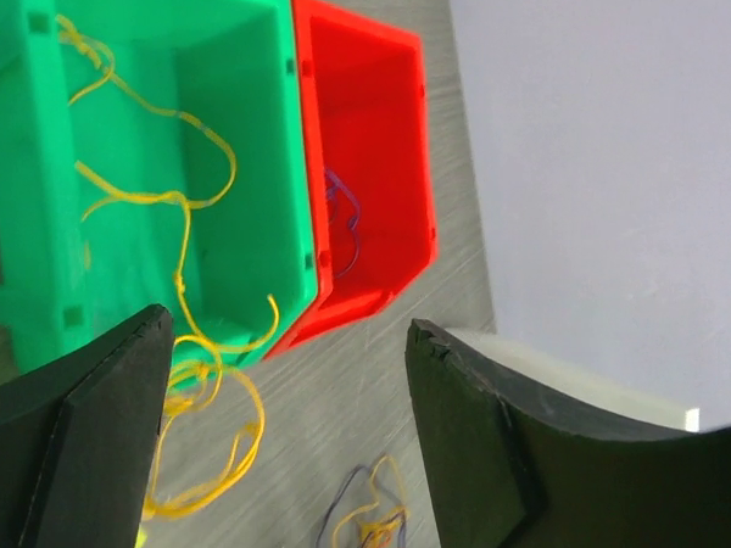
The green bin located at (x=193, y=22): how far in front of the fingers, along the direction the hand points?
The green bin: 14.5 cm.
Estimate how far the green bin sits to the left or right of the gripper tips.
Roughly 4.2 cm to the left.
